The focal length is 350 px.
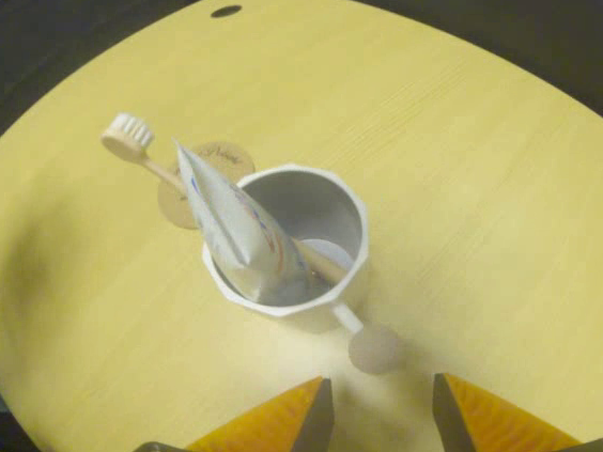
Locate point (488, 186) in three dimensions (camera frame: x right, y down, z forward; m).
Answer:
(0.157, -0.040, 0.260)

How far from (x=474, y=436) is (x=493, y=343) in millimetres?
144

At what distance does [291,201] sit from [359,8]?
1.497 feet

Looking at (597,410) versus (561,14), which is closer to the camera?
(597,410)

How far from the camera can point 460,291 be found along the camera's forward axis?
22.4 cm

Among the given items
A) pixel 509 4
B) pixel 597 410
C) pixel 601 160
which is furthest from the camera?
pixel 509 4

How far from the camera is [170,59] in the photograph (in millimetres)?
441

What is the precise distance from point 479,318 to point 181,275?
0.233 meters

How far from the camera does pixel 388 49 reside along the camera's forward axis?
0.370 m

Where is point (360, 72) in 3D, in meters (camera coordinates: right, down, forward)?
(0.058, -0.200, 0.352)

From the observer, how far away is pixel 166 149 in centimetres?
34.2

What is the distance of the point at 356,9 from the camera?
441 millimetres

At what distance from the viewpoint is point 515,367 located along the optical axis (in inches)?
7.38

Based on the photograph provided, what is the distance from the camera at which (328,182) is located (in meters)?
0.169

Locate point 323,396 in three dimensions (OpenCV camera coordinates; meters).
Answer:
(0.006, 0.091, 0.143)

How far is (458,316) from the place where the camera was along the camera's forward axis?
0.215 metres

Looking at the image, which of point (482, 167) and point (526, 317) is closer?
point (526, 317)

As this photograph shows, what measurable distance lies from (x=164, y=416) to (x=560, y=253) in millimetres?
353

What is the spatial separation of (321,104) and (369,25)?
8.21 inches

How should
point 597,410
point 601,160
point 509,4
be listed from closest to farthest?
point 597,410, point 601,160, point 509,4

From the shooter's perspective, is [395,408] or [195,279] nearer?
[395,408]

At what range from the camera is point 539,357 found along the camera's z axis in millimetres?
186

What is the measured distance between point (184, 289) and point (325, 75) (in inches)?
11.47
